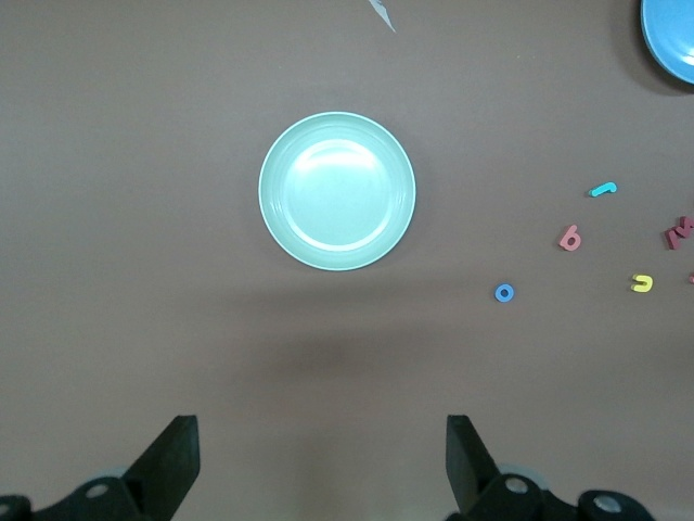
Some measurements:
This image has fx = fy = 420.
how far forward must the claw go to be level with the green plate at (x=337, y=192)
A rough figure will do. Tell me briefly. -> That'd be 39 centimeters.
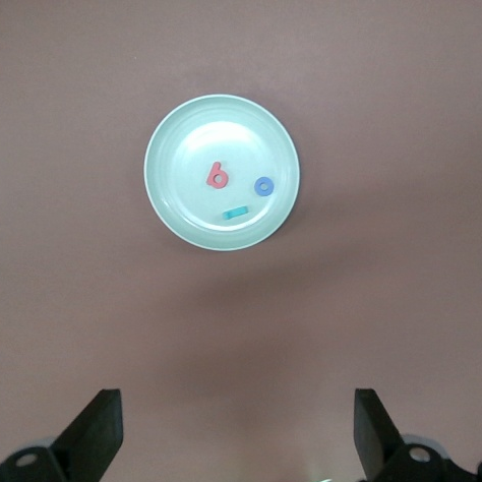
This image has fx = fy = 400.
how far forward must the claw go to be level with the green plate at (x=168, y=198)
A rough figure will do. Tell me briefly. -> That'd be 36 centimeters.
